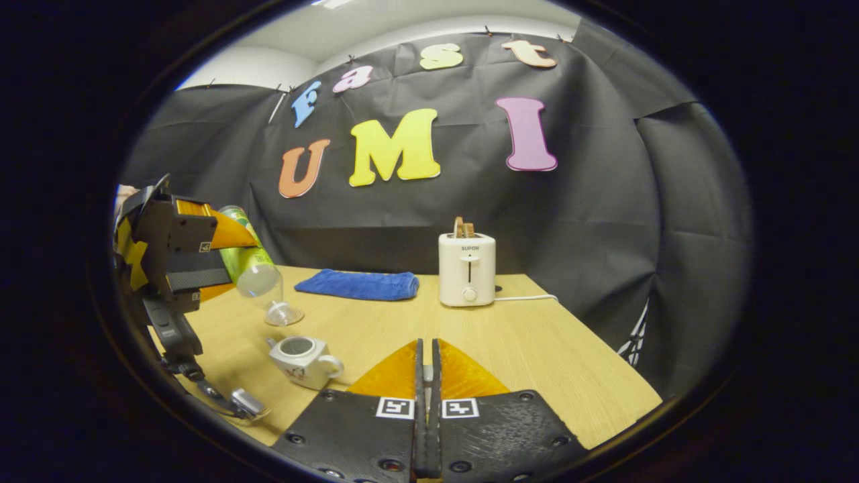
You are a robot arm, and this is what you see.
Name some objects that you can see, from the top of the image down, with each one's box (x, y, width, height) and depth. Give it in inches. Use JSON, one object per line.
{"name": "pink letter", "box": [495, 97, 63, 74], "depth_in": 20.8}
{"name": "yellow letter", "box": [349, 109, 91, 77], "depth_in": 25.9}
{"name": "orange letter", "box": [279, 139, 51, 60], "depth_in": 32.1}
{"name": "white toaster", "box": [438, 233, 58, 74], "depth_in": 17.1}
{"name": "blue towel", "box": [295, 269, 124, 32], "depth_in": 21.9}
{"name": "white mug", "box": [266, 336, 78, 54], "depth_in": 6.3}

